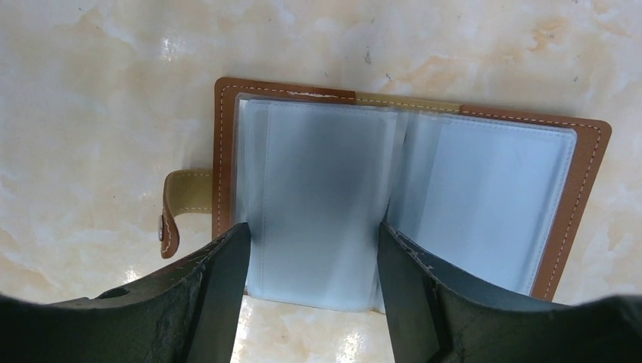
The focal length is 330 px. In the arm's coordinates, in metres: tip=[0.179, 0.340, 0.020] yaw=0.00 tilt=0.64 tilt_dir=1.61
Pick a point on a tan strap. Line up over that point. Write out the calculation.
Tan strap: at (188, 183)
Spot straight below the gripper: (312, 228)
Error right in the picture ~ -0.056 m
Error up in the picture ~ 0.020 m
Picture right, in the arm's axes = (cos(yaw), sin(yaw)) = (cos(0.00), sin(0.00)) = (1.000, 0.000)
Picture up, in the arm's axes = (-sin(yaw), cos(yaw)) = (0.000, 1.000)
Move = error right * picture right + error up * picture up = -0.056 * (1.000, 0.000) + 0.020 * (0.000, 1.000) = (-0.056, 0.020) m
Target = tip + move = (0.179, 0.340) + (-0.056, 0.020) = (0.123, 0.360) m
Distance to move = sqrt((-0.056)**2 + 0.020**2) = 0.059 m
Lined up to begin with (within 0.02 m)? 0.059 >= 0.02, so no
